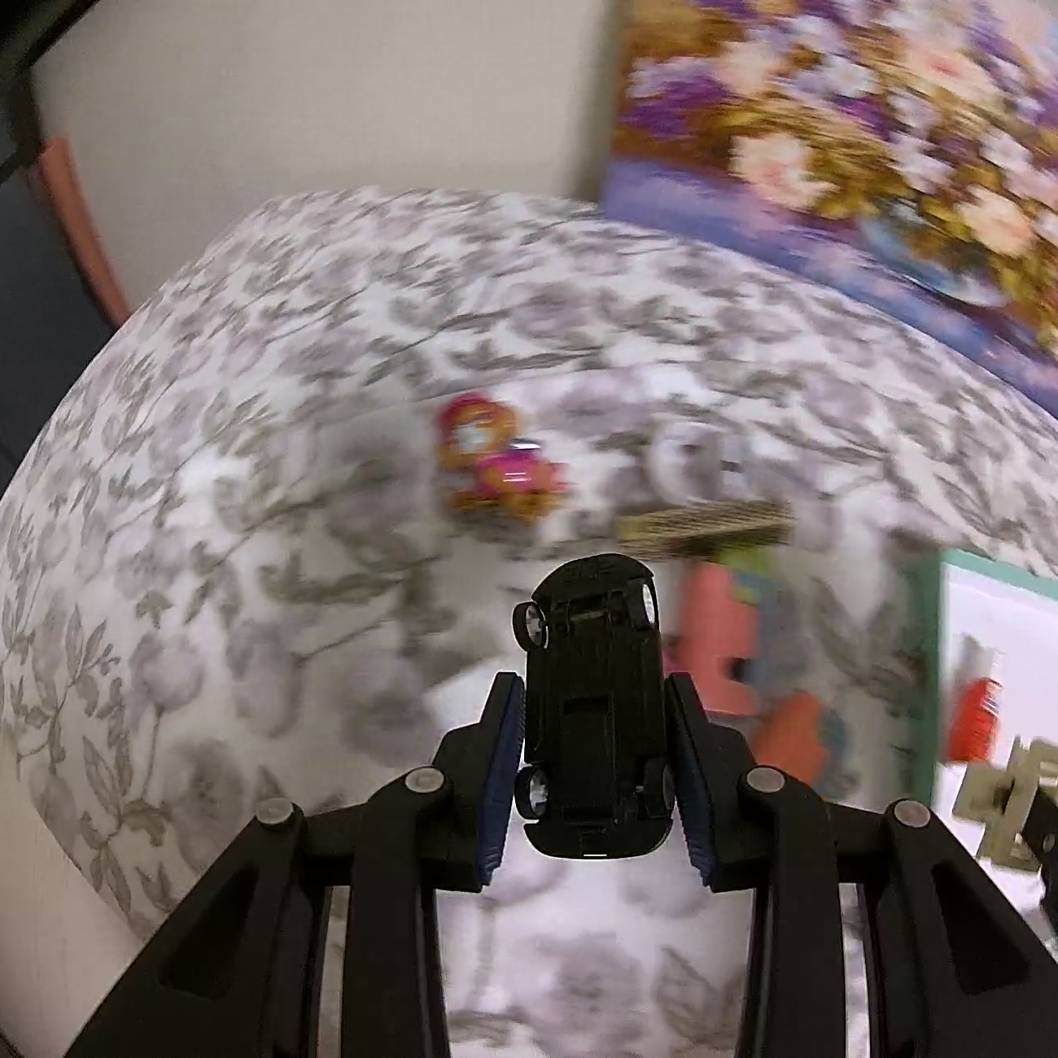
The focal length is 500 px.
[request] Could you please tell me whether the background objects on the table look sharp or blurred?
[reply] The objects on the table look noticeably blurred.
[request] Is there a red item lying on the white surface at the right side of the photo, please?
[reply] Yes, a red item is lying on the white surface at the right.
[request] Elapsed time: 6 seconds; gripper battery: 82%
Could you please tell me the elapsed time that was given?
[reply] 6 seconds
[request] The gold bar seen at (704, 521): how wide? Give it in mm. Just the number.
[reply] 25
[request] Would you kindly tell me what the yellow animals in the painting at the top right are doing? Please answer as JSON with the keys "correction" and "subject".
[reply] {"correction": "The painting does not show yellow animals.", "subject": "flowers"}
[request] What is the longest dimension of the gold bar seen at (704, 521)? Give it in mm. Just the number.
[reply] 83
